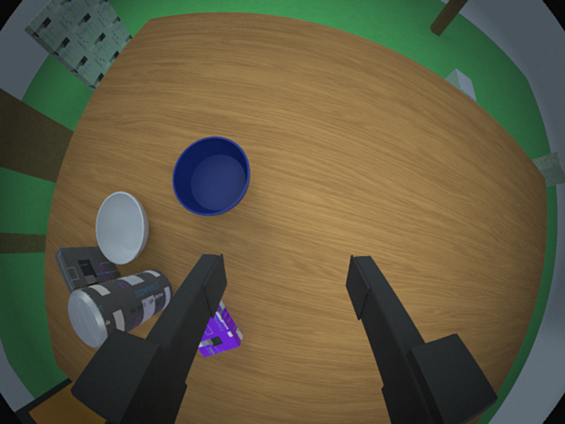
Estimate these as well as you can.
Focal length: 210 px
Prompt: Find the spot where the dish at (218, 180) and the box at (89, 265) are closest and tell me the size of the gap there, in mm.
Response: 154

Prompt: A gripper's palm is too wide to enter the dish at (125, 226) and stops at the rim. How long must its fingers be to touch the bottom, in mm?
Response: 30

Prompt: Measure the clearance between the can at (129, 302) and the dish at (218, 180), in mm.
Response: 92

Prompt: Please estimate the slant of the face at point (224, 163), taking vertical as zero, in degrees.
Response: 90

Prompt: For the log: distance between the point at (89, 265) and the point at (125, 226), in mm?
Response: 77

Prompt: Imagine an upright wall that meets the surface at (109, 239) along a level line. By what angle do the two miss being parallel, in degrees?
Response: 29

